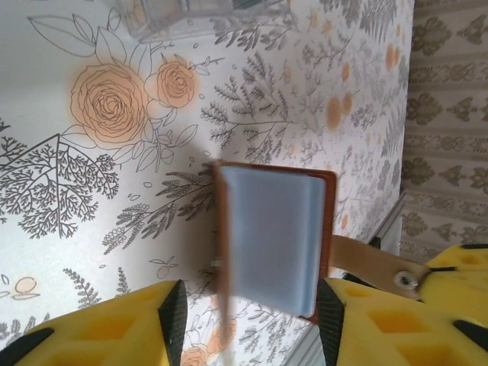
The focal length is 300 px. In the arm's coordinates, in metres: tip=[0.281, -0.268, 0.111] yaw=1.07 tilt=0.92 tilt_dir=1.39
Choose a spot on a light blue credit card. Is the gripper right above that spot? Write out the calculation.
Light blue credit card: at (271, 236)
Going straight down, the gripper lands at: (106, 229)
Gap right in the picture ≈ 0.080 m
Gap up in the picture ≈ -0.018 m
Picture right, in the arm's axes = (cos(yaw), sin(yaw)) = (cos(1.07), sin(1.07)) = (0.480, 0.877)
Picture up, in the arm's axes = (-sin(yaw), cos(yaw)) = (-0.877, 0.480)
Move = gap right × picture right + gap up × picture up = 0.080 × (0.480, 0.877) + (-0.018) × (-0.877, 0.480) = (0.054, 0.062) m
Goal = tip + move = (0.281, -0.268) + (0.054, 0.062) = (0.335, -0.206) m
Length of the move = √(0.054² + 0.062²) = 0.082 m
Lined up (within 0.02 m)? 0.082 ≥ 0.02, so no
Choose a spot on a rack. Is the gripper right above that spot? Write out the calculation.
Rack: at (191, 15)
Going straight down, the gripper lands at: (106, 229)
Gap right in the picture ≈ 0.061 m
Gap up in the picture ≈ 0.116 m
Picture right, in the arm's axes = (cos(yaw), sin(yaw)) = (cos(1.07), sin(1.07)) = (0.480, 0.877)
Picture up, in the arm's axes = (-sin(yaw), cos(yaw)) = (-0.877, 0.480)
Move = gap right × picture right + gap up × picture up = 0.061 × (0.480, 0.877) + 0.116 × (-0.877, 0.480) = (-0.072, 0.109) m
Goal = tip + move = (0.281, -0.268) + (-0.072, 0.109) = (0.209, -0.159) m
Length of the move = √((-0.072)² + 0.109²) = 0.131 m
Lined up (within 0.02 m)? 0.131 ≥ 0.02, so no
